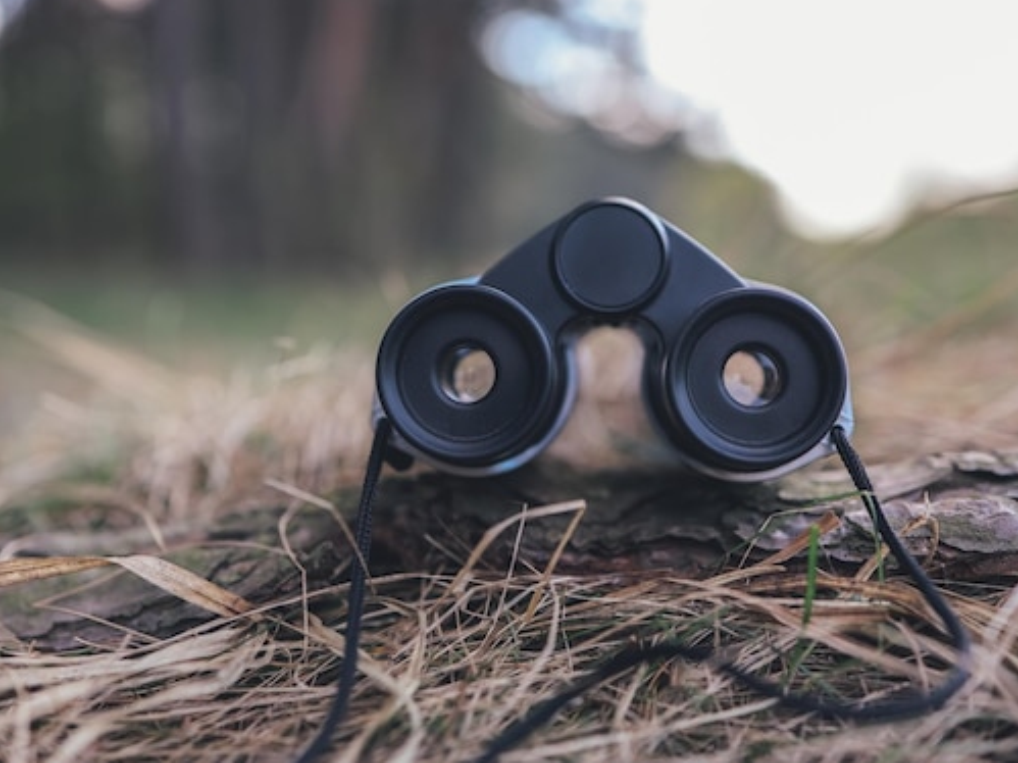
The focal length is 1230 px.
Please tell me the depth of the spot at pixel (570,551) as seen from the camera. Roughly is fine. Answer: Estimated at 0.28 metres.
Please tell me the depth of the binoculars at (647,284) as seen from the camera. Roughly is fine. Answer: Estimated at 0.28 metres.
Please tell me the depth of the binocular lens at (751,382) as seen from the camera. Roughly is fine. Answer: Estimated at 0.28 metres.
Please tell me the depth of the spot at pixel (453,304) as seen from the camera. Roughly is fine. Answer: Estimated at 0.27 metres.
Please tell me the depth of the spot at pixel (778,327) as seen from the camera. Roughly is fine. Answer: Estimated at 0.27 metres.
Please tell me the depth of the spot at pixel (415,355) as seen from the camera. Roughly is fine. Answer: Estimated at 0.27 metres.
